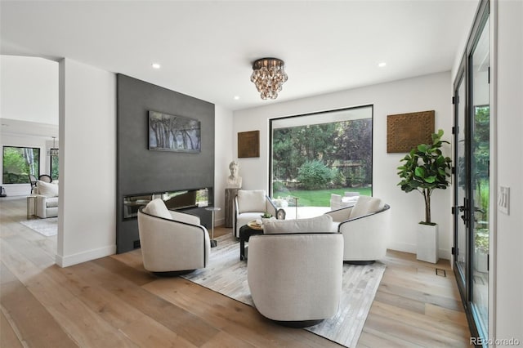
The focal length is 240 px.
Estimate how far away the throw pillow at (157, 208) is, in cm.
292.0
